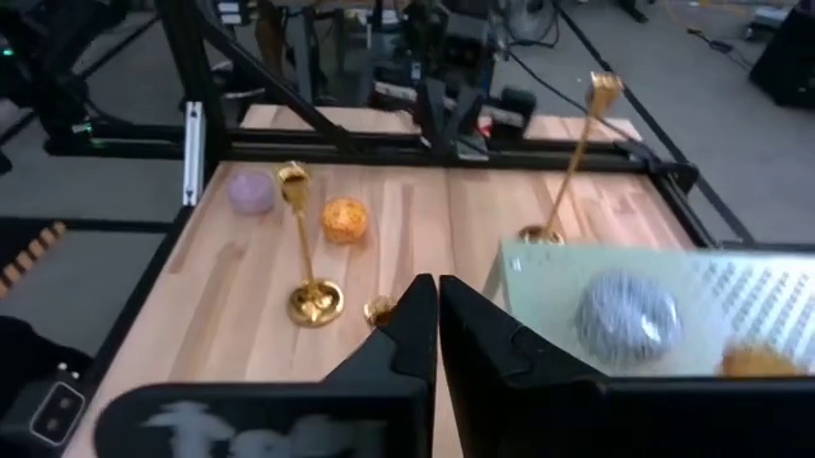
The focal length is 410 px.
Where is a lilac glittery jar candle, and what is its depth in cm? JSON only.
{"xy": [250, 188], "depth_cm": 57.8}
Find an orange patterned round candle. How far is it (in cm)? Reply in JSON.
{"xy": [344, 211], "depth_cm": 54.8}
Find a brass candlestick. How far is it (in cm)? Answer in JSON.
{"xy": [315, 298], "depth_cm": 48.1}
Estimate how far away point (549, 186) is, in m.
0.670
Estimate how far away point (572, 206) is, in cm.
63.8
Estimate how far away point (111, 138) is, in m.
0.693
